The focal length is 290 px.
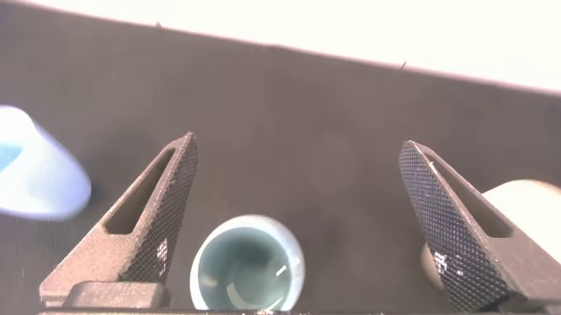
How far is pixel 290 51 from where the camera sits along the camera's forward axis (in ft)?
1.437

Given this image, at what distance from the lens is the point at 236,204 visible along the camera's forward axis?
0.322 m

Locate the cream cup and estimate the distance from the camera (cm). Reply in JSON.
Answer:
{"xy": [526, 210], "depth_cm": 22.3}

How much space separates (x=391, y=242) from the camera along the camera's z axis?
0.993 ft

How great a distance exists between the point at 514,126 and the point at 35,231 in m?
0.600

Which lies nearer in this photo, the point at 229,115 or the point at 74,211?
the point at 74,211

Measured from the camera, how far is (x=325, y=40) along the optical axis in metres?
0.435

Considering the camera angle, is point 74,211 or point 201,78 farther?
point 201,78

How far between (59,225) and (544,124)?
618 millimetres

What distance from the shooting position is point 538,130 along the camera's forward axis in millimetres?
376

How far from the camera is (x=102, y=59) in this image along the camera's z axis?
1.421 ft

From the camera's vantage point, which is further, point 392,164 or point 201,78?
point 201,78

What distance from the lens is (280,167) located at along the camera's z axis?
34.4cm

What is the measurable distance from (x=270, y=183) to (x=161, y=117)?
0.572 ft

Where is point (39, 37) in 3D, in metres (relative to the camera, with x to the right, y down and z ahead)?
(-0.389, -0.202, 0.459)

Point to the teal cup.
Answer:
(248, 268)

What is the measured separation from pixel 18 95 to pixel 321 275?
0.475 meters

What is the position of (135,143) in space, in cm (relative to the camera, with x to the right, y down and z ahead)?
(-18.1, -2.1, 35.9)

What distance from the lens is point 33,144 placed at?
239 millimetres
